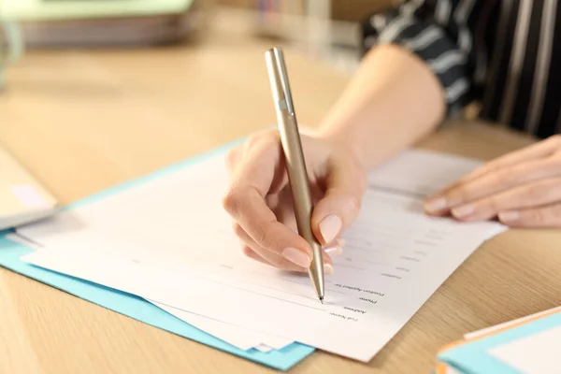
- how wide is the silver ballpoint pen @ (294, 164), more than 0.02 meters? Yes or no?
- No
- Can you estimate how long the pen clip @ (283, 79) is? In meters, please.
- About 0.037 meters
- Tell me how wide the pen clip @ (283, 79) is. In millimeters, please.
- About 4 millimeters
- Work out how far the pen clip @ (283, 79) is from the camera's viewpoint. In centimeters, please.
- About 51.3 centimeters
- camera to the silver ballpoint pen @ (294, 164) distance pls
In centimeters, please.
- About 50.4 centimeters
